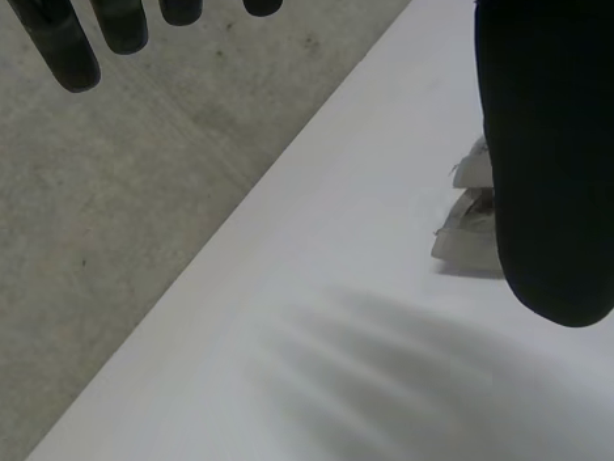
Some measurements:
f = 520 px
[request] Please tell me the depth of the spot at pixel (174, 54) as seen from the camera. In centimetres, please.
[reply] 62.7 centimetres
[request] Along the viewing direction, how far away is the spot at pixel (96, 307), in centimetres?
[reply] 60.6 centimetres
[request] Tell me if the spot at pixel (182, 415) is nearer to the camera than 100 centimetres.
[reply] yep
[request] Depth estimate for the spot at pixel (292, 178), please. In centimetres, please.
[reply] 60.6 centimetres
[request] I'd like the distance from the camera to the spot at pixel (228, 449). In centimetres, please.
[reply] 33.5 centimetres
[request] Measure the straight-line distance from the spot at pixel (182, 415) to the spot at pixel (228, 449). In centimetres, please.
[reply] 8.6 centimetres
